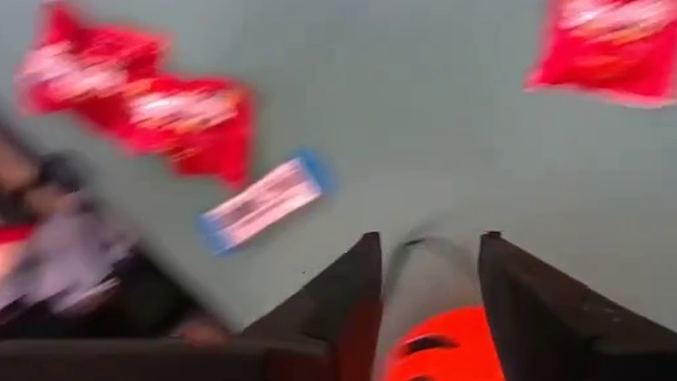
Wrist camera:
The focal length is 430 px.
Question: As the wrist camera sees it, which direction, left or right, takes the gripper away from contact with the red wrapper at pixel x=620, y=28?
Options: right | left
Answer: left

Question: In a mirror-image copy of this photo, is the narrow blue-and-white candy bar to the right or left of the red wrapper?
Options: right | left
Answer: right

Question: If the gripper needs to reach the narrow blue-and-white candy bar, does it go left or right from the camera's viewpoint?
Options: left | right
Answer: left

